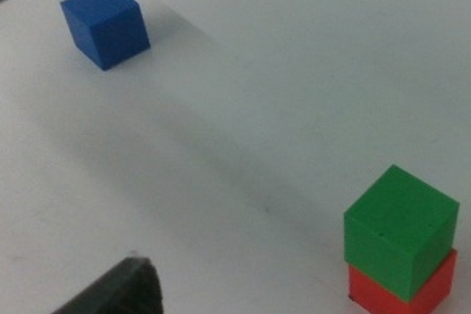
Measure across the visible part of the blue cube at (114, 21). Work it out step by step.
Actual size ≈ 6.5 cm
Endpoints: (75, 39), (140, 10)
Size in the image = √((140 − 75)² + (39 − 10)²) = 71 px
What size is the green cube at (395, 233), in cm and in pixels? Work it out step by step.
Actual size ≈ 6.8 cm
Endpoints: (367, 275), (429, 185)
Size in the image = √((429 − 367)² + (275 − 185)²) = 109 px
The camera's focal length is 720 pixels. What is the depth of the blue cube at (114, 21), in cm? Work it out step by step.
Depth = focal length × actual size ÷ size in the image = 720 × 6.5 ÷ 71 = 65.9 cm
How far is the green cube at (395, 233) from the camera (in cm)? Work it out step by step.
Depth = focal length × actual size ÷ size in the image = 720 × 6.8 ÷ 109 = 44.9 cm
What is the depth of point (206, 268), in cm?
51.1
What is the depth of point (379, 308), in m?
0.468
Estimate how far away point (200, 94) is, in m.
0.626
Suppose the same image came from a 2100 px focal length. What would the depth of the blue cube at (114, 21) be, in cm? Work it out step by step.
Depth = focal length × actual size ÷ size in the image = 2100 × 6.5 ÷ 71 = 192.3 cm
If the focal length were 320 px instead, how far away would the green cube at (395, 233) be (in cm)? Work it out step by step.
Depth = focal length × actual size ÷ size in the image = 320 × 6.8 ÷ 109 = 20.0 cm
